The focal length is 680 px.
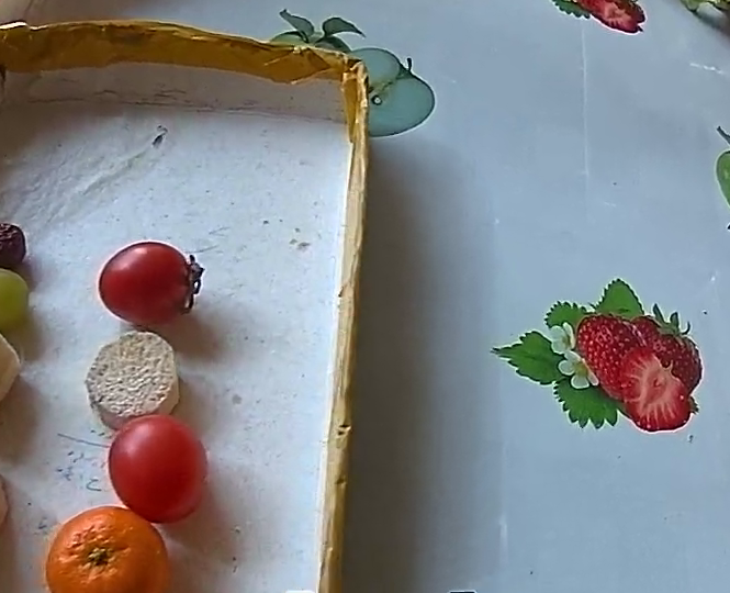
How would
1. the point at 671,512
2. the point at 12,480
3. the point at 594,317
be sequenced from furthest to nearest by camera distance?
the point at 594,317 > the point at 671,512 > the point at 12,480

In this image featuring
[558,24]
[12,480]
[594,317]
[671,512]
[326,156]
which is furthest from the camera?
[558,24]

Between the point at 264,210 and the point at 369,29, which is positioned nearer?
the point at 264,210

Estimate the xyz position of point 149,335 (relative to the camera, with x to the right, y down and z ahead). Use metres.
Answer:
(-0.070, 0.011, 0.212)

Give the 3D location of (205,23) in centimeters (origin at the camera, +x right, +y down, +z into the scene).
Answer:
(-8.4, -15.0, 33.9)

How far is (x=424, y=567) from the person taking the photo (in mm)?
196

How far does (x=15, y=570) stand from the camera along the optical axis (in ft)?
0.570

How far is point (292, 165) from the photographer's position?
0.963 feet

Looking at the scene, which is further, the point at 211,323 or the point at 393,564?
the point at 211,323

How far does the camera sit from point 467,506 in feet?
0.692

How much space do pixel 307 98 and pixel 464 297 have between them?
0.389ft

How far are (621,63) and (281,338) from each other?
271 millimetres

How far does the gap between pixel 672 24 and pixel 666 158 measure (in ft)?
0.471

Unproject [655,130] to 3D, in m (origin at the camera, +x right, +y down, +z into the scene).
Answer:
(0.159, -0.099, 0.347)

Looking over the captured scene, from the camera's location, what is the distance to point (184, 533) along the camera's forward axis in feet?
0.623

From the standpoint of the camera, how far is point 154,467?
0.580 feet

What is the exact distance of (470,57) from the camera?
0.348 metres

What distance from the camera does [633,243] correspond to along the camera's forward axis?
0.996 feet

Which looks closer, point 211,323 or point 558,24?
point 211,323

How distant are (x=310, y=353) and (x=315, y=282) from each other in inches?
1.25

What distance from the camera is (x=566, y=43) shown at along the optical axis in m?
0.365

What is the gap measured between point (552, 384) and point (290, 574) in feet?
0.398

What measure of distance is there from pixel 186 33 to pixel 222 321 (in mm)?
141
